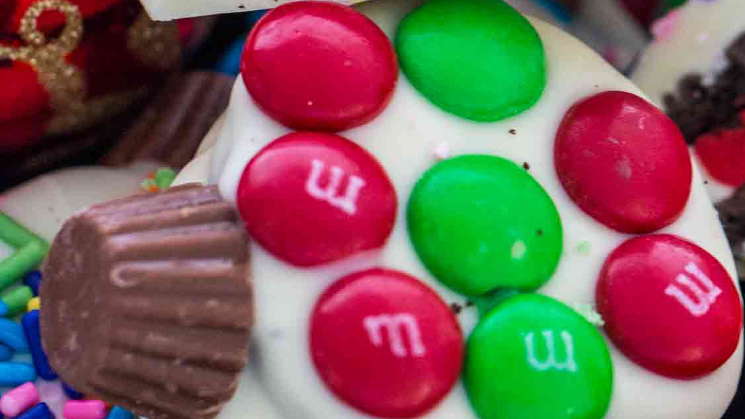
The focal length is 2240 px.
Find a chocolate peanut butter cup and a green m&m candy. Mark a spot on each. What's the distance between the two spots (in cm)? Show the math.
Chocolate peanut butter cup: pixel (151, 304), depth ≈ 17.9 cm
Green m&m candy: pixel (484, 225), depth ≈ 18.8 cm
Gap in the image plane ≈ 2.7 cm
Depth gap = 18.8 − 17.9 = 0.9 cm
Distance = √(gap in the image plane² + depth gap²) = √(2.7² + 0.9²) = 2.8 cm
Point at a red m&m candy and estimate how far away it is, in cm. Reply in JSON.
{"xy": [315, 199], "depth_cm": 18.5}
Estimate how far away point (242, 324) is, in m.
0.18
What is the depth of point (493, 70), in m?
0.20
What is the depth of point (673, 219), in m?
0.20
